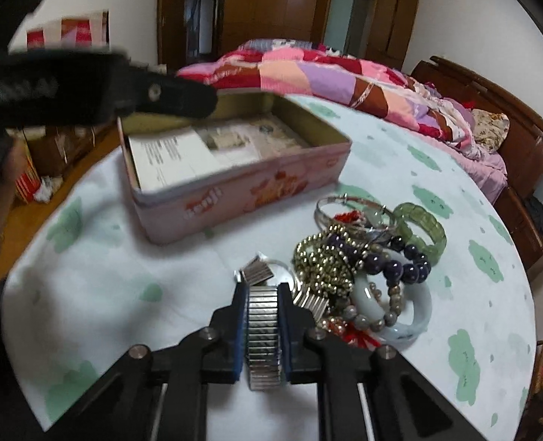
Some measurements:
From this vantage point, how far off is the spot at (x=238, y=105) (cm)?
The depth is 26.7 centimeters.
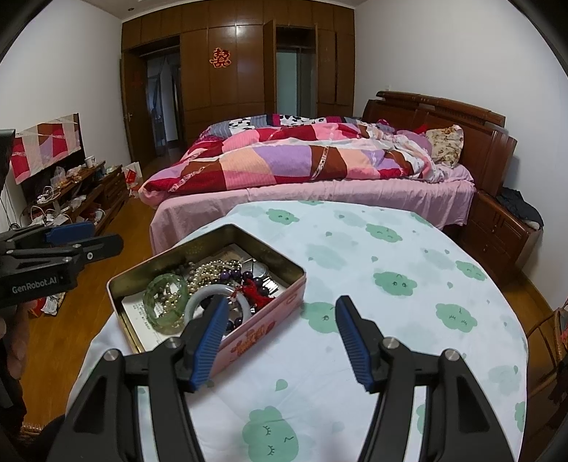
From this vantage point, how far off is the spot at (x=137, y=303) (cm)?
The depth is 22.3 centimeters.
